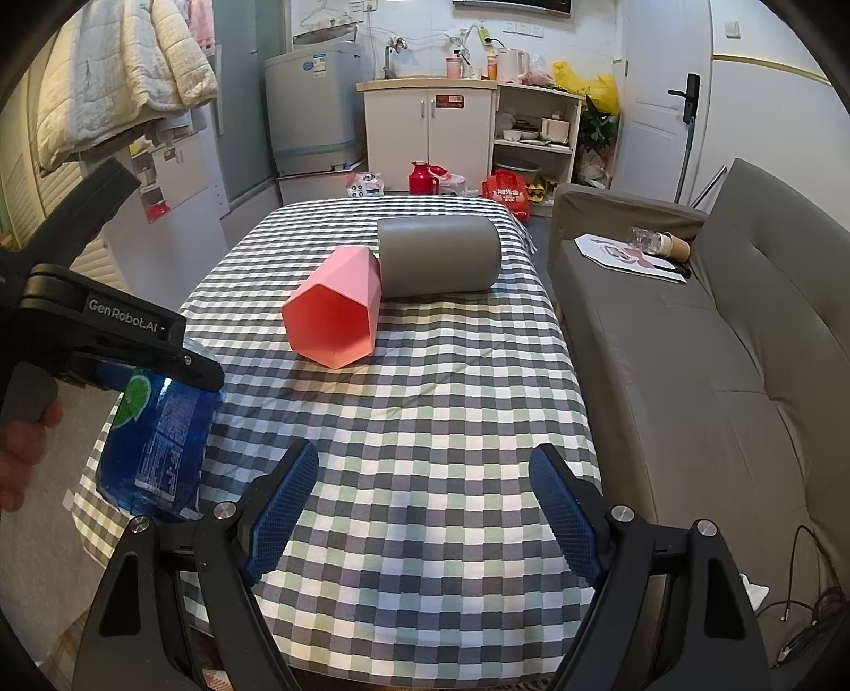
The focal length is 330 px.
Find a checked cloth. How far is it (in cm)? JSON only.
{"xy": [423, 567], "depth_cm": 14.0}
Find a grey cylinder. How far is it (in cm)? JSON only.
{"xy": [429, 255], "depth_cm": 25.4}
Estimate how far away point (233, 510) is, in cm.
6.9
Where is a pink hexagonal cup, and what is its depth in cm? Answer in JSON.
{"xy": [332, 313], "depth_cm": 20.9}
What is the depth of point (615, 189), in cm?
161.7
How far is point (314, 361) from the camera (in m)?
0.243
